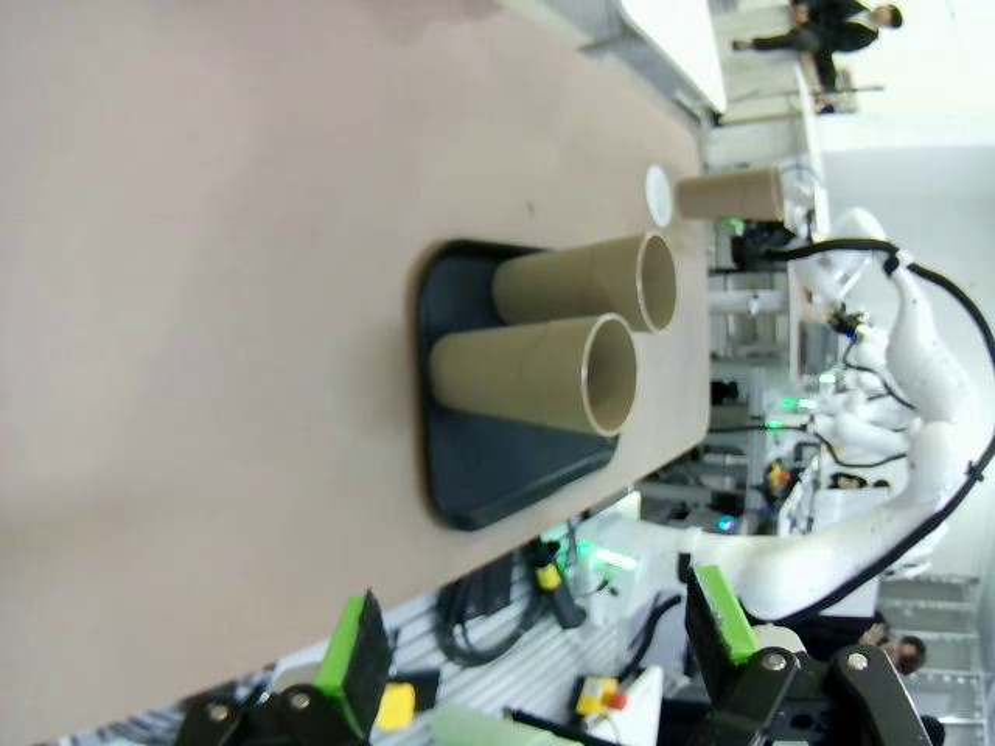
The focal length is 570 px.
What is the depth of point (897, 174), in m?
3.07
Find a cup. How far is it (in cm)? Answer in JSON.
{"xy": [554, 373], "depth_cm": 37.8}
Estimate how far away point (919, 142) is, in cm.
250.7
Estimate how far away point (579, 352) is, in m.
0.37
